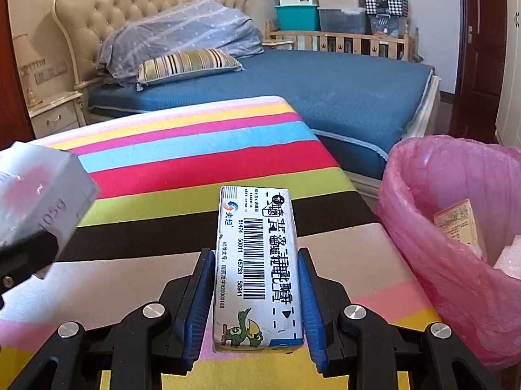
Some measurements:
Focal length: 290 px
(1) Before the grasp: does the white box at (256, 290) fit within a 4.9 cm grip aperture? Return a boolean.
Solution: true
